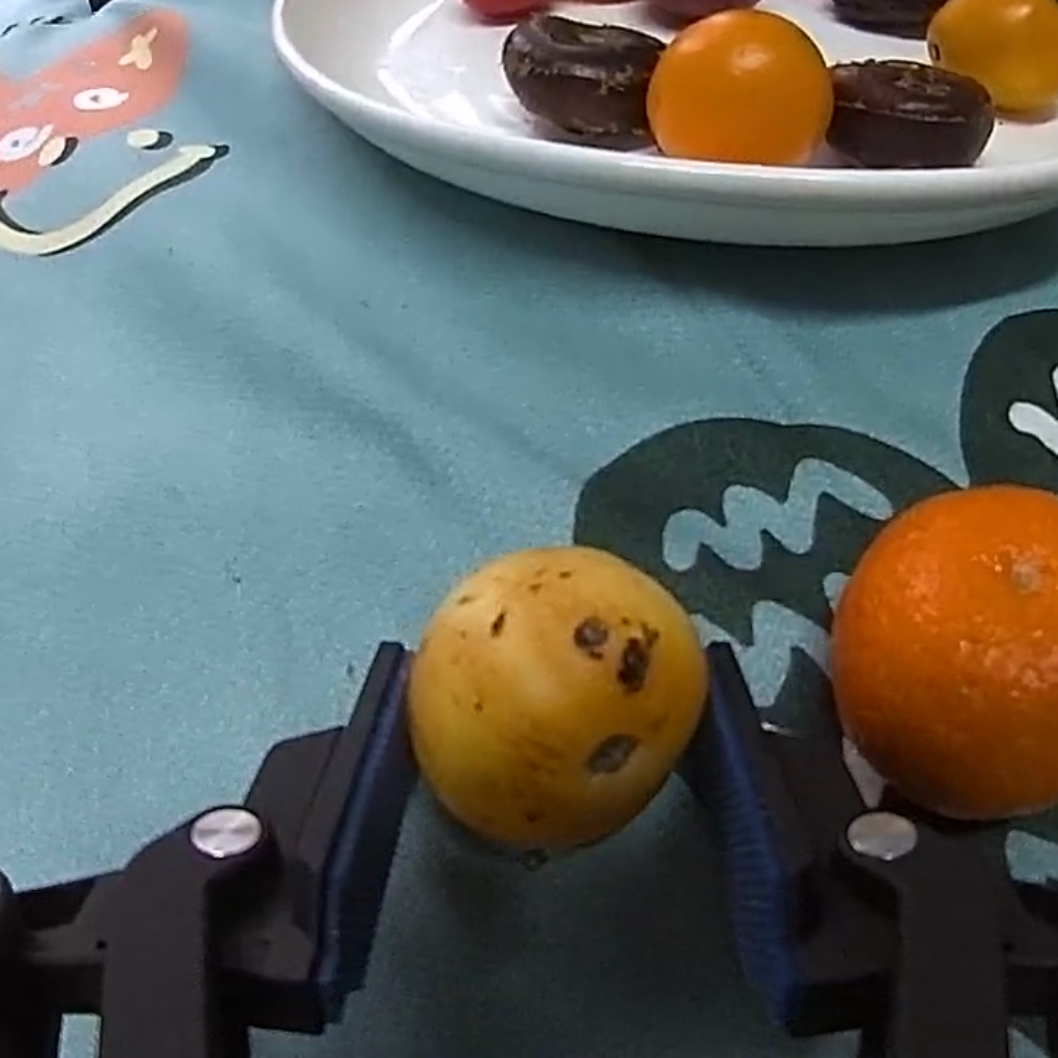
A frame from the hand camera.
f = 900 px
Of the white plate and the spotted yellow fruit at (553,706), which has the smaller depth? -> The closer one is the spotted yellow fruit.
